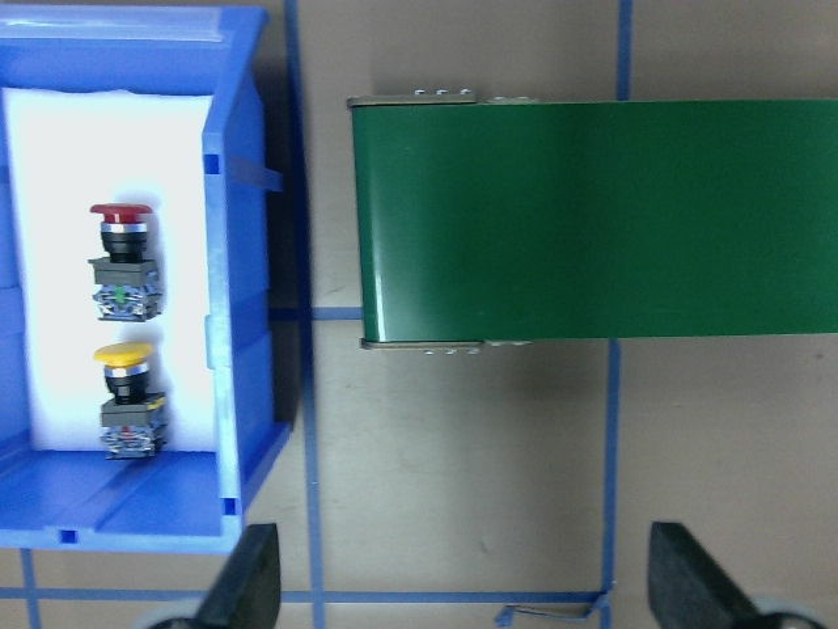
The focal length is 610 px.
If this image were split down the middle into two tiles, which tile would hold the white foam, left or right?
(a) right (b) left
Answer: b
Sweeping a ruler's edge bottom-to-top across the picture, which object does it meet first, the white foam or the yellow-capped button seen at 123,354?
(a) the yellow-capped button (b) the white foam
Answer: a
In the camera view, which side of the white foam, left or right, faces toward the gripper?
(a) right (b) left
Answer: a
